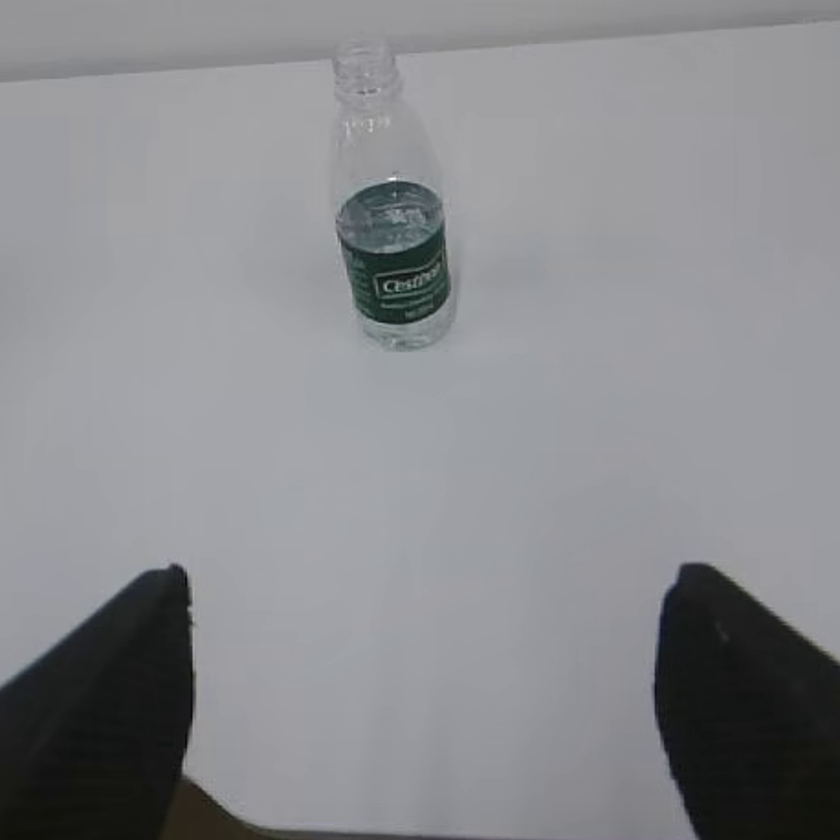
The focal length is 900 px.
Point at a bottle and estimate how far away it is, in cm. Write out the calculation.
Pixel: (389, 237)
Edge pixels: (368, 39), (405, 346)
Size in the image = sqrt((405 - 368)^2 + (346 - 39)^2) = 309 px
Physical size ≈ 16.9 cm
Depth = focal length * physical size / size in the image = 900 * 16.9 / 309 = 49.2 cm
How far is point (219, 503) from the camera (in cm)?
46.9
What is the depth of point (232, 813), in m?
0.376
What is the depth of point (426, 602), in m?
0.424
